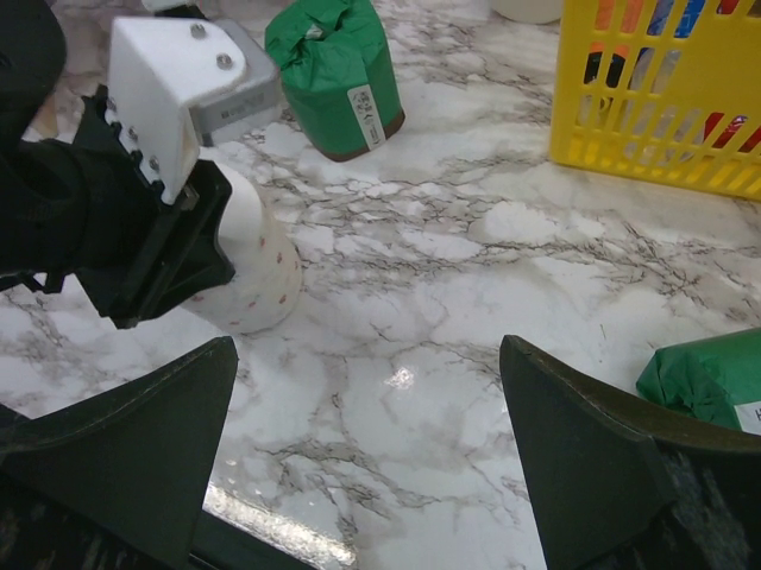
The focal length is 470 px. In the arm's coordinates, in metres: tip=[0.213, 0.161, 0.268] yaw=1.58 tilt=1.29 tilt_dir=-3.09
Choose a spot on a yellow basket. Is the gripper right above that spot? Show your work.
Yellow basket: pixel (717, 71)
Spot straight below the gripper: (426, 435)
Error right in the picture: about 0.206 m
Error up in the picture: about 0.196 m
Picture right, in the arm's axes = (cos(yaw), sin(yaw)) = (cos(1.58), sin(1.58)) = (-0.009, 1.000)
Picture up, in the arm's axes = (-sin(yaw), cos(yaw)) = (-1.000, -0.009)
Move = error right * picture right + error up * picture up = 0.206 * (-0.009, 1.000) + 0.196 * (-1.000, -0.009) = (-0.198, 0.204) m
Target = tip + move = (0.213, 0.161) + (-0.198, 0.204) = (0.015, 0.365) m
Distance to move = sqrt((-0.198)^2 + 0.204^2) = 0.284 m
Lined up (within 0.02 m)? 0.284 >= 0.02, so no
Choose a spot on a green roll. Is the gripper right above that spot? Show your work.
Green roll: pixel (328, 46)
Spot straight below the gripper: (426, 435)
Error right in the picture: about -0.054 m
Error up in the picture: about 0.293 m
Picture right, in the arm's axes = (cos(yaw), sin(yaw)) = (cos(1.58), sin(1.58)) = (-0.009, 1.000)
Picture up, in the arm's axes = (-sin(yaw), cos(yaw)) = (-1.000, -0.009)
Move = error right * picture right + error up * picture up = -0.054 * (-0.009, 1.000) + 0.293 * (-1.000, -0.009) = (-0.293, -0.057) m
Target = tip + move = (0.213, 0.161) + (-0.293, -0.057) = (-0.080, 0.104) m
Distance to move = sqrt((-0.293)^2 + (-0.057)^2) = 0.298 m
Lined up (within 0.02 m)? 0.298 >= 0.02, so no
